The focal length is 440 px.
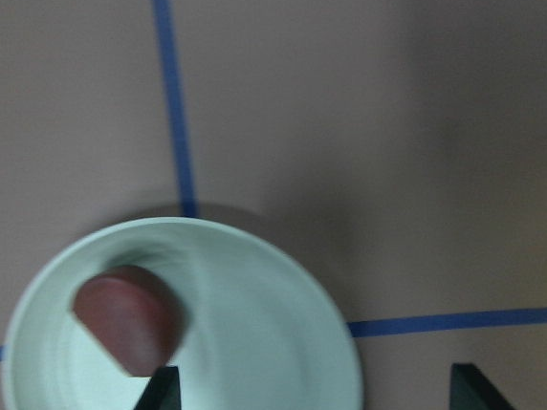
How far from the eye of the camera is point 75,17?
0.818 ft

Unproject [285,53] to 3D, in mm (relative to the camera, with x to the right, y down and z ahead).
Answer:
(7, -85, 251)

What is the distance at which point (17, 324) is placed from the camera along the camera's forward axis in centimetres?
25.2

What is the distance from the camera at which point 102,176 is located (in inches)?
10.14

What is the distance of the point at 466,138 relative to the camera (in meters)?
0.26

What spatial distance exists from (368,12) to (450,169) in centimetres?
10.0

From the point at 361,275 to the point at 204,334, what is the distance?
101mm

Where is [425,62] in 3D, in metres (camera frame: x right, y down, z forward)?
(0.086, -0.081, 0.251)

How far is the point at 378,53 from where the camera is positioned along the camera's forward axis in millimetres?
250

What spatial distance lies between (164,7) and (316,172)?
12.5 centimetres

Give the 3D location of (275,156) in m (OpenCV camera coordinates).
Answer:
(0.001, -0.028, 0.256)

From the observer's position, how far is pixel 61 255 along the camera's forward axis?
245mm

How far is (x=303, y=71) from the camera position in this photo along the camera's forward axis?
25.2 cm

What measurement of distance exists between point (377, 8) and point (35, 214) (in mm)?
228

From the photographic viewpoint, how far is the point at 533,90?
0.826ft

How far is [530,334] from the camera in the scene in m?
0.27

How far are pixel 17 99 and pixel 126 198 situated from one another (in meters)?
0.08

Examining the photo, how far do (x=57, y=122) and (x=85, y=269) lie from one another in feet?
0.28
